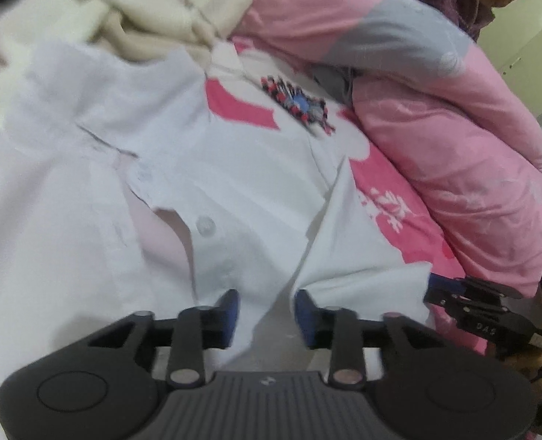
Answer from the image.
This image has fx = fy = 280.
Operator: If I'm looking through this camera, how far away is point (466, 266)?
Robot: 34.6 cm.
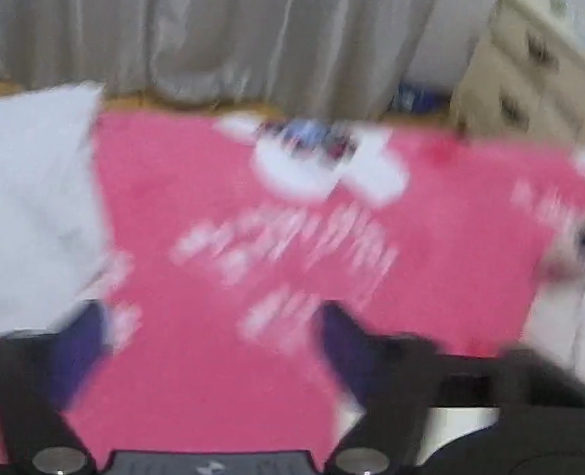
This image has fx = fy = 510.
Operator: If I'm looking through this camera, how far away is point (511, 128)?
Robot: 133.6 cm.
